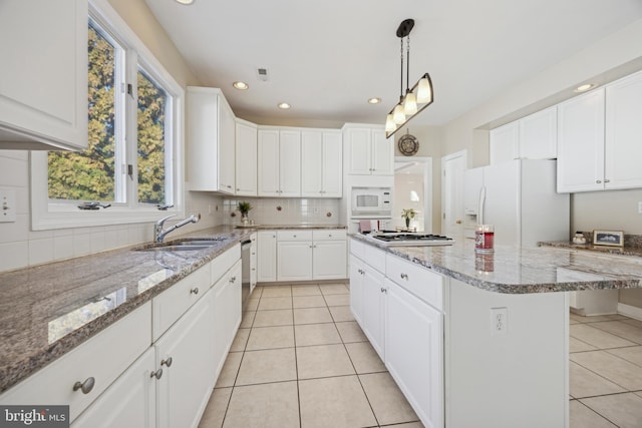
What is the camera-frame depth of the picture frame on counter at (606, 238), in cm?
260.9
